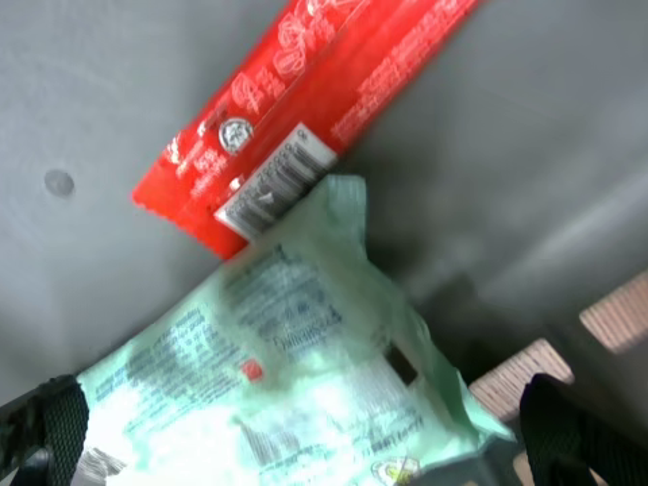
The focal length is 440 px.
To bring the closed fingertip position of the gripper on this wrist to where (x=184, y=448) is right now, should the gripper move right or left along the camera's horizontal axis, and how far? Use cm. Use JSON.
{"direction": "left", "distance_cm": 3.3}

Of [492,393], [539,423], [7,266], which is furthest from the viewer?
[492,393]

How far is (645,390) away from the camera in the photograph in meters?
0.143

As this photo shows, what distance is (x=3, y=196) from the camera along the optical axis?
102 mm

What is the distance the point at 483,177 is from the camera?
0.377 ft

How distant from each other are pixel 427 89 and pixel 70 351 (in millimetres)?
122

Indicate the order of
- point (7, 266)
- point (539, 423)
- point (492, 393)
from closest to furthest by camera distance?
point (539, 423) → point (7, 266) → point (492, 393)

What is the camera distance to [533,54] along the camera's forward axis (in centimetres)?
10.2

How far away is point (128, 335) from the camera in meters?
0.125

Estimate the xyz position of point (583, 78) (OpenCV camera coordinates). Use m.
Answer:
(0.062, -0.039, 0.106)

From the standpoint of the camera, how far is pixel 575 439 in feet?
0.257

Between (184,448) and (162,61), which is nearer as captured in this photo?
(162,61)

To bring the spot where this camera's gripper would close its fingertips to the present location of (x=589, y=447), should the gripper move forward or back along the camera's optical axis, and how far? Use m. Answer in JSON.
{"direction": "back", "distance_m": 0.020}

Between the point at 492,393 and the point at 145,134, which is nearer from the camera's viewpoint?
the point at 145,134

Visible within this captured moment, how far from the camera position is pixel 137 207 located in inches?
4.23

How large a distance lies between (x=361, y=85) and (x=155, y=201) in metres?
0.057

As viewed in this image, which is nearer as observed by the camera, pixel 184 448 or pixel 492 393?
pixel 184 448

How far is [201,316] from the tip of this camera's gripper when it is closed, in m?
0.033

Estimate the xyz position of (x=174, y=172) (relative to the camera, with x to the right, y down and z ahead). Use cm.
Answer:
(-3.6, -1.7, 10.4)

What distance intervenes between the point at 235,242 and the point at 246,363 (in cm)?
3.1

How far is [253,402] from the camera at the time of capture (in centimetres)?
11.1

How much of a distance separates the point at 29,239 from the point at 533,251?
0.136 metres

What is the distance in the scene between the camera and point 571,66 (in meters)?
0.104

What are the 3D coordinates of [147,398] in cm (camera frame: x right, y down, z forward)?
(-4.7, 4.2, 11.4)

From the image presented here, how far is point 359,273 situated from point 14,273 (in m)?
0.090

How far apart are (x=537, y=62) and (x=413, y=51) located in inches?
1.18

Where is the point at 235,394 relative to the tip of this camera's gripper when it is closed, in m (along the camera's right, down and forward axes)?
(-0.018, 0.005, 0.015)
